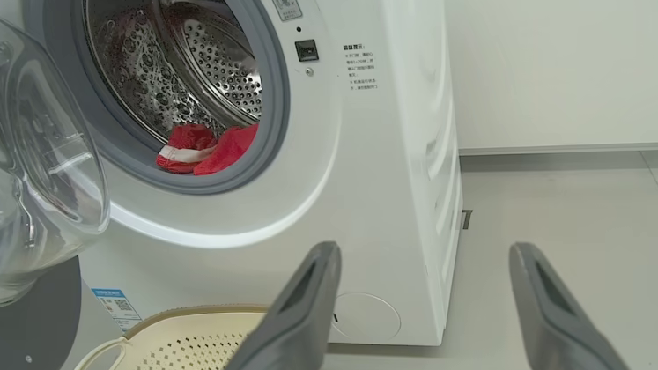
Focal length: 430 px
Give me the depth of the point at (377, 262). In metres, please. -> 0.559 m
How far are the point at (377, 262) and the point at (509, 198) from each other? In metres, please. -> 0.540 m
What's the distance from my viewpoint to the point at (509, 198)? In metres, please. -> 0.959 m
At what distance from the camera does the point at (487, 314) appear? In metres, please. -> 0.650 m
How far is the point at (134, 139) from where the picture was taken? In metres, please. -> 0.671 m
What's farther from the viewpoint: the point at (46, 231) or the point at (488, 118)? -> The point at (488, 118)
